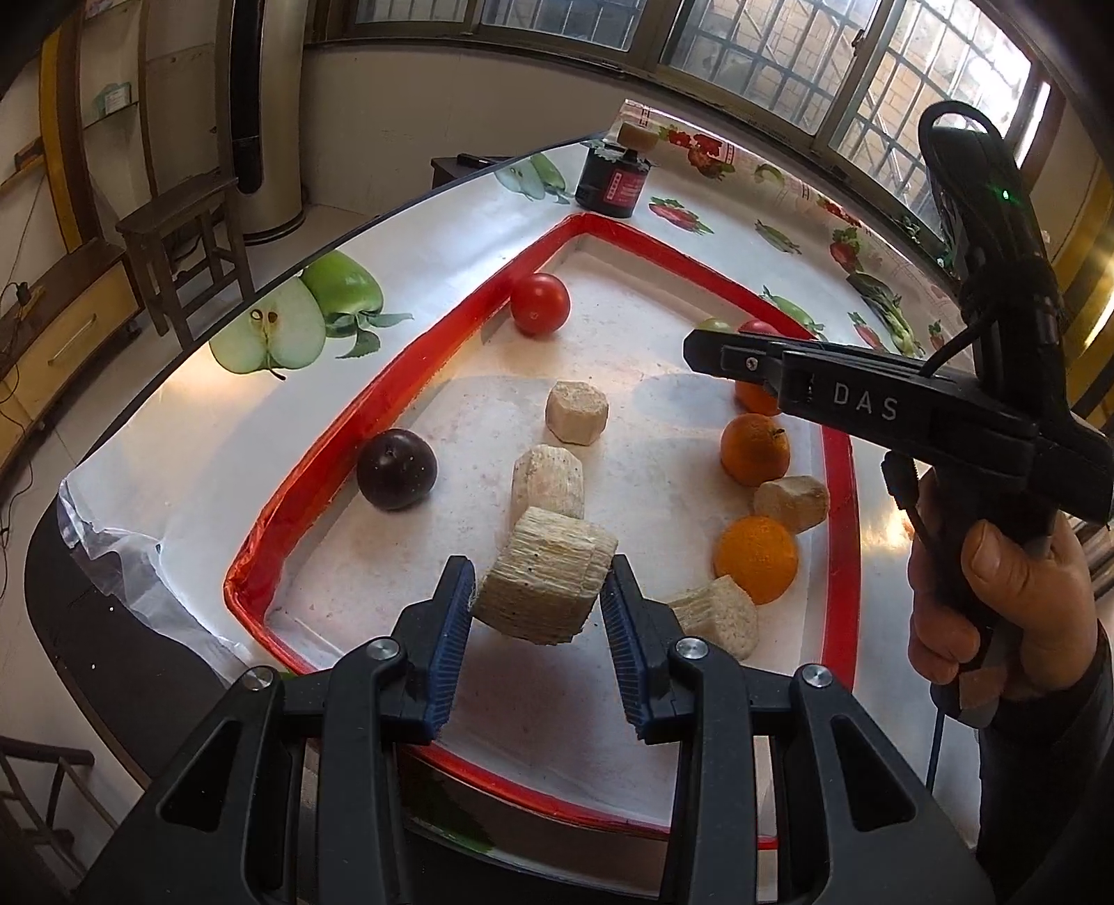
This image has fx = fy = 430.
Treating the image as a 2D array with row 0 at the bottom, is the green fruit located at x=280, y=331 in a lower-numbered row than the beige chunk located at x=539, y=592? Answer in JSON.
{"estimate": "no"}
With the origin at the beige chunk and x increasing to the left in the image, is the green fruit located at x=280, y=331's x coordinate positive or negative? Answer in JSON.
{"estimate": "positive"}
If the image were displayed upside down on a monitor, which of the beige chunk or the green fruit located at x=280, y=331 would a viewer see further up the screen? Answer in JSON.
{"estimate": "the beige chunk"}
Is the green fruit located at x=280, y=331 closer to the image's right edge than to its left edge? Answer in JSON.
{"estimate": "no"}
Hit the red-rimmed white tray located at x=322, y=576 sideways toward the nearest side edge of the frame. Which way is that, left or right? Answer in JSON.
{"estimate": "left"}
